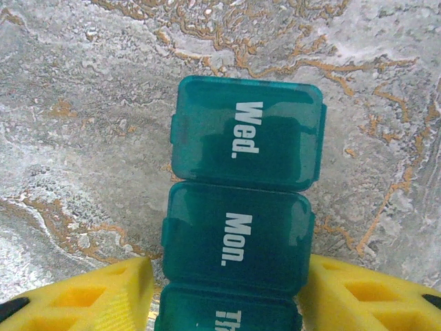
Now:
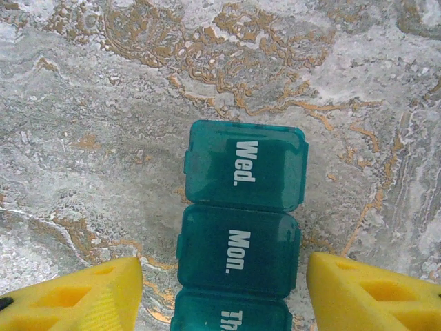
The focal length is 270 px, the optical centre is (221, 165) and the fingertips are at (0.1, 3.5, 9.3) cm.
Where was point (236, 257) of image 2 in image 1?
[234, 246]
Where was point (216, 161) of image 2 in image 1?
[210, 127]
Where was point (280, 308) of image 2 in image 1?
[287, 308]
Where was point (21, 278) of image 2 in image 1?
out of view
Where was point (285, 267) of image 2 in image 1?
[295, 259]
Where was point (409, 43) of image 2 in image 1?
out of view
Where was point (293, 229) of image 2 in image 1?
[306, 213]
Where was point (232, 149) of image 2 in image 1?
[230, 112]
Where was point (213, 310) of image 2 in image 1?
[206, 310]
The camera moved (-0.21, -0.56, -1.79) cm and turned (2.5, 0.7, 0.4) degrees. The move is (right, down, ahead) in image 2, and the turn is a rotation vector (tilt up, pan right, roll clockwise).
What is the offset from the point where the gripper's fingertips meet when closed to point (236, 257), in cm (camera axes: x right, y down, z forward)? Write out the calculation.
In image 1: (234, 246)
Lens distortion: small
Corrected for the turn = (234, 246) rotated by (-2.5, -0.7, -0.4) degrees = (231, 259)
Parallax in x = 231 − 236 = -5 px, too small to triangulate
Estimated depth ≈ 9.2 cm
Right of the camera = (x − centre x) × depth ÷ focal length = (236 − 221) × 9.2 ÷ 270 = 0.5 cm
Down from the camera = (y − centre y) × depth ÷ focal length = (257 − 165) × 9.2 ÷ 270 = 3.1 cm
Offset = (right, down, depth) − fingertips = (0.5, 3.1, 9.2) − (0.1, 3.5, 9.3) = (0.4, -0.4, -0.1) cm
If I closed now, would that point be between the fingertips? yes
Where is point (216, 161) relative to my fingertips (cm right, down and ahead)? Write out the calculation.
In image 1: (210, 127)
Lens distortion: small
Corrected for the turn = (210, 127) rotated by (-2.5, -0.7, -0.4) degrees = (207, 139)
Parallax in y = 139 − 161 = -22 px
Pixels from centre = 139 − 165 = -26 px
Depth = (focal length × move down − pixels from centre × move ahead) ÷ parallax = (270 × (-0.56) − (-26) × (-1.79)) ÷ (-22) = (-151.2 − 46.54) ÷ (-22) = -197.74 ÷ (-22) = 9.0 cm
Right of the camera = (x − centre x) × depth ÷ focal length = (216 − 221) × 9.0 ÷ 270 = -0.2 cm
Down from the camera = (y − centre y) × depth ÷ focal length = (161 − 165) × 9.0 ÷ 270 = -0.1 cm
Offset = (right, down, depth) − fingertips = (-0.2, -0.1, 9.0) − (0.1, 3.5, 9.3) = (-0.3, -3.6, -0.3) cm
If I closed now, would that point be between the fingertips? no
